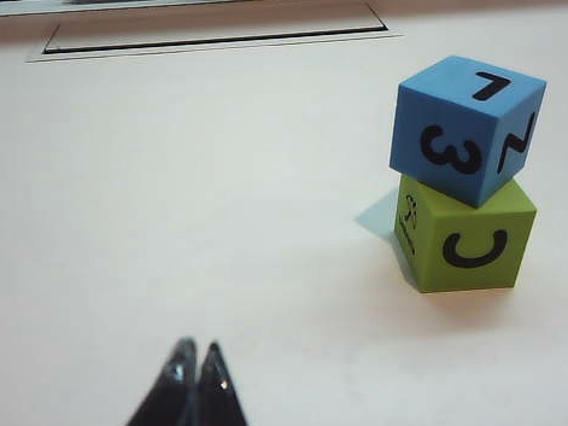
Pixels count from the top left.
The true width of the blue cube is 6.7 cm.
